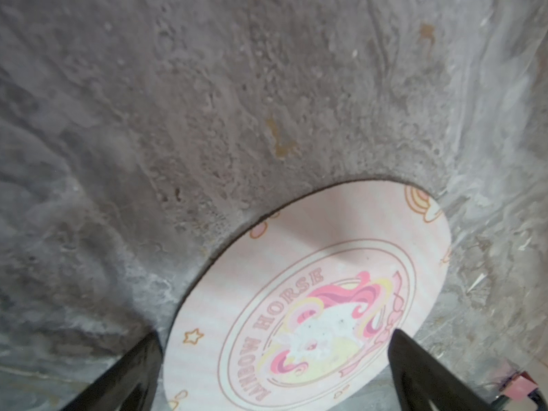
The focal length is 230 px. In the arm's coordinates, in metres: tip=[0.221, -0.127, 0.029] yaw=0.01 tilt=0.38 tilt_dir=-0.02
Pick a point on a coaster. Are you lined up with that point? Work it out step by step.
Coaster: pixel (290, 314)
Where the gripper would land: (263, 310)
Offset right in the image ~ 0.015 m
Offset up in the image ~ -0.009 m
Image right, in the arm's axes = (cos(yaw), sin(yaw)) = (cos(0.01), sin(0.01)) = (1.000, 0.010)
Image up, in the arm's axes = (-sin(yaw), cos(yaw)) = (-0.010, 1.000)
Move = offset right * image right + offset up * image up = 0.015 * (1.000, 0.010) + (-0.009) * (-0.010, 1.000) = (0.015, -0.009) m
Goal = tip + move = (0.221, -0.127) + (0.015, -0.009) = (0.236, -0.136) m
Distance to move = sqrt(0.015**2 + (-0.009)**2) = 0.017 m
Lined up (within 0.02 m)? 0.017 < 0.02, so yes
